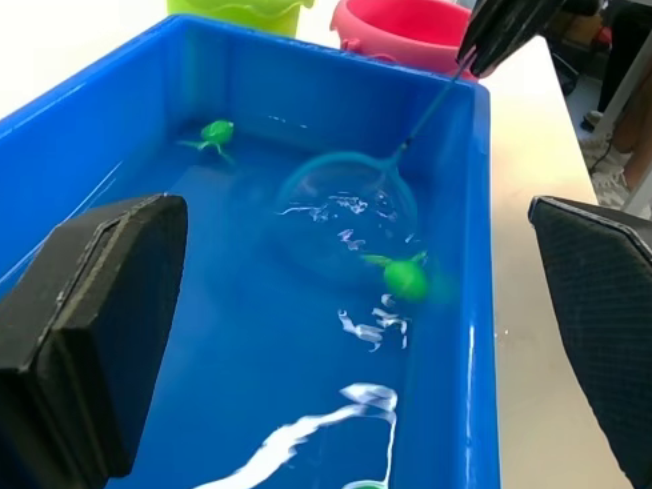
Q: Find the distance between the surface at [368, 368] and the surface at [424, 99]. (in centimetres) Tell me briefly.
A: Around 15.4 cm, point to point.
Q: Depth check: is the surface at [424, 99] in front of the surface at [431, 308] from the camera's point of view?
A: no
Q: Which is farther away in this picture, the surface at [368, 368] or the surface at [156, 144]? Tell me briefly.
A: The surface at [156, 144], by depth.
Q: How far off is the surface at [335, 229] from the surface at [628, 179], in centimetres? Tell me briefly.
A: Roughly 143.6 cm.
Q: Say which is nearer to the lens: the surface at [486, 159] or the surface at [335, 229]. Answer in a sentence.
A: I'd say the surface at [486, 159].
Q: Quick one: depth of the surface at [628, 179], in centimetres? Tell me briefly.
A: Estimated at 143.1 cm.
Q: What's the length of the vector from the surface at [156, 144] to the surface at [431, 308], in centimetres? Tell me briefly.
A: Looks like 19.4 cm.
